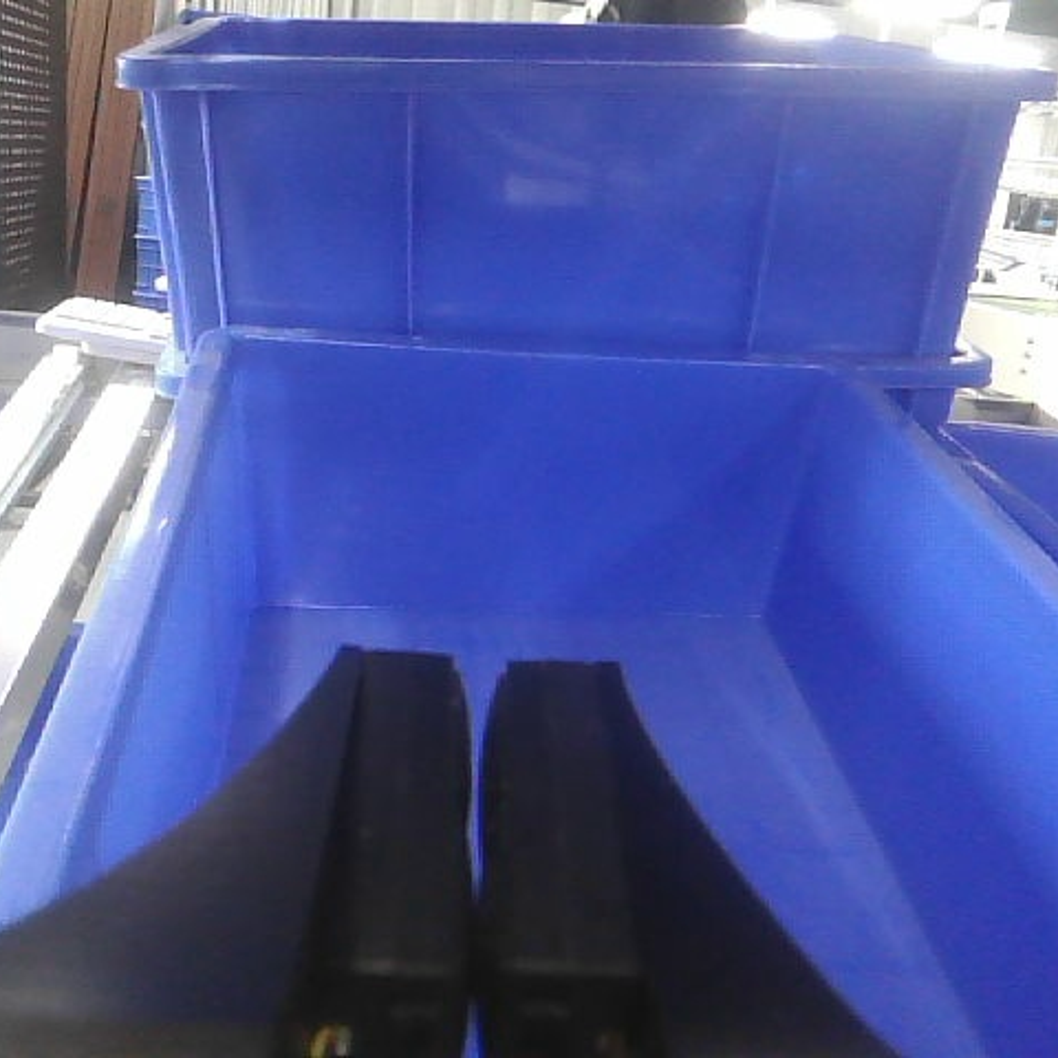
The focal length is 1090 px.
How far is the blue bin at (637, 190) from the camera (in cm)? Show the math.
True size ~ 43.5 cm
Edges: (157, 181), (990, 198)
Size in the image = sqrt((990 - 157)**2 + (198 - 181)**2) = 833 px
Depth = focal length * true size / size in the image = 1090 * 43.5 / 833 = 56.9 cm
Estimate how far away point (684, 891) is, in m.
0.081
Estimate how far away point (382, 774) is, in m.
0.094
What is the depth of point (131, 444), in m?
0.799
